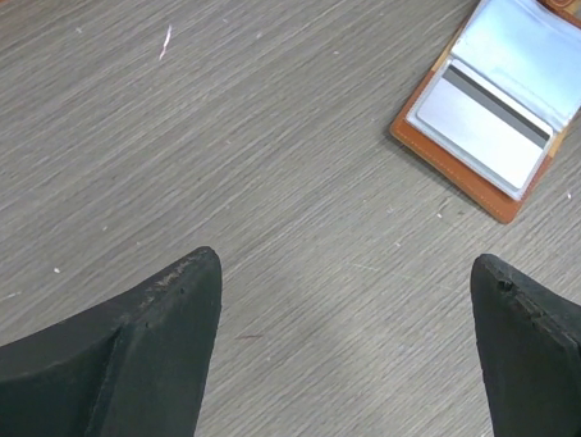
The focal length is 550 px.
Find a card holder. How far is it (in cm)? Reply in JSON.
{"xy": [483, 131], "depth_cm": 37.0}
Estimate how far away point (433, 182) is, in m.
0.372
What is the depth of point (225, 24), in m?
0.373
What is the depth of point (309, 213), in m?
0.357
